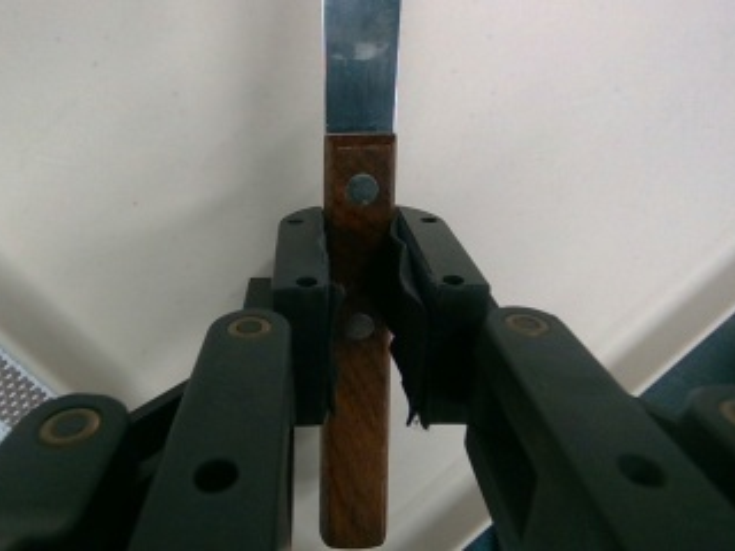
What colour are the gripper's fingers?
Black or dark grey
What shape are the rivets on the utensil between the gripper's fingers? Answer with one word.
Round
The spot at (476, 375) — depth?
7.9cm.
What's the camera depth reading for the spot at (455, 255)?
Its depth is about 8.7cm.
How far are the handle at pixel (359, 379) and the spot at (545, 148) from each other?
Close to 8.0cm.
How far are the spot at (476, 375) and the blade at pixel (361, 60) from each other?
Around 5.6cm, point to point.
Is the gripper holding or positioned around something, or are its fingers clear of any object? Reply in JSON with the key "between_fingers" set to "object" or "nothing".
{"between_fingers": "object"}
